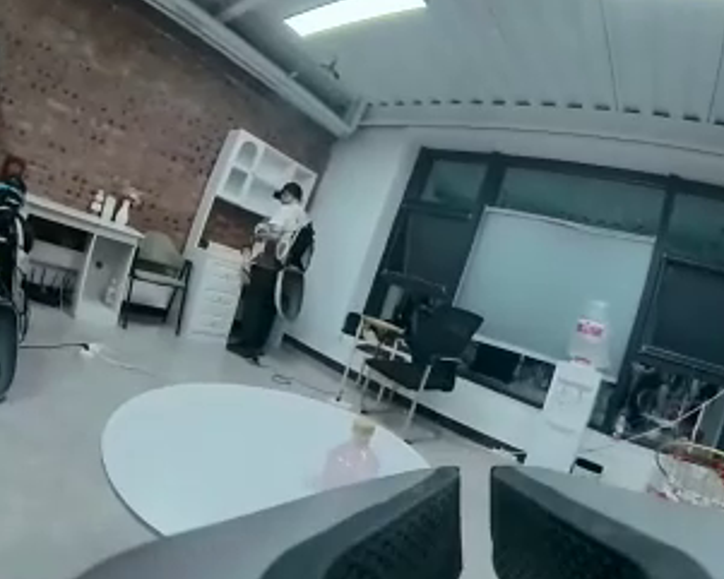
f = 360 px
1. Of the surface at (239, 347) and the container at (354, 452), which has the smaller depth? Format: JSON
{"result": "container at (354, 452)"}
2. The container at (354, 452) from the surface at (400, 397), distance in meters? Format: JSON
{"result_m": 2.83}
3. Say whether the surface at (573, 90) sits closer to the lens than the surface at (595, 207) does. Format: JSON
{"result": true}
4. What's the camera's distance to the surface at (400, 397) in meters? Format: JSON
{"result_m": 3.17}
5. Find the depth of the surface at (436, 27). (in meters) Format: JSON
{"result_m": 2.30}
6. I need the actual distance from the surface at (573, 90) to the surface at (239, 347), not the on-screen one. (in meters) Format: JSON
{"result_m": 3.53}
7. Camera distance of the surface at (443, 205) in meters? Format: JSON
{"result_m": 3.58}
